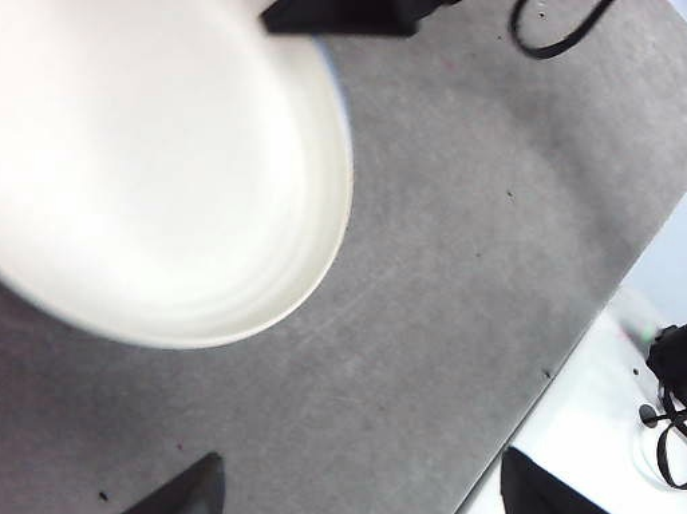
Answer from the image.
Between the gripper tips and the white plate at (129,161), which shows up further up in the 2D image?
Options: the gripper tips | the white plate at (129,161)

the white plate at (129,161)

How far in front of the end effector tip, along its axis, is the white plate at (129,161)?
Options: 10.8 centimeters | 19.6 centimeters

19.6 centimeters

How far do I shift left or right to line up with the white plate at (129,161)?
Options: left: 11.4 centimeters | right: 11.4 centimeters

left: 11.4 centimeters

